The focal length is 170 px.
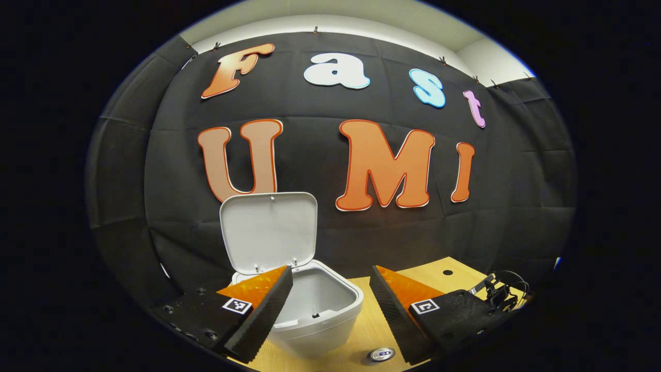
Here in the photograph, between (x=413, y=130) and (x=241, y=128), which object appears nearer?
(x=241, y=128)

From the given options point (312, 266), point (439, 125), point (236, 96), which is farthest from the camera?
point (439, 125)

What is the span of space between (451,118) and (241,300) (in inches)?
35.91

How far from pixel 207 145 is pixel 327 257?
650 mm

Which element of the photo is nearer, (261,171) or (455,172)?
(261,171)

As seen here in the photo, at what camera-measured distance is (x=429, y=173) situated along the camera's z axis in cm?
56.0

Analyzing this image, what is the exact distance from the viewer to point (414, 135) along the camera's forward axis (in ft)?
1.72

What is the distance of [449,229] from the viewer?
64.5 centimetres

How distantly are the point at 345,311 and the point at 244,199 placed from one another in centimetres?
29.2

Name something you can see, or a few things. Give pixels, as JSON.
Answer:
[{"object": "pop can", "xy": [380, 354]}, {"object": "white garbage bin", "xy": [319, 315]}]

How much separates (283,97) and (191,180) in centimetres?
48.3

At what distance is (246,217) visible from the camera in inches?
11.53

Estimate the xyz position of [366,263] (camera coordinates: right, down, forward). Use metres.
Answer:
(0.159, 0.353, 0.633)

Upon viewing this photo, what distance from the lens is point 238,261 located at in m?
0.29

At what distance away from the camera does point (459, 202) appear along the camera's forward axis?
0.62 meters

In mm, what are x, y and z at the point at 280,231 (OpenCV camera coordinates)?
(-108, 102, 345)

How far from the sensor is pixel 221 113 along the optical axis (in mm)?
444

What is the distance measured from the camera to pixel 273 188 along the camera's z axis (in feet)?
1.60
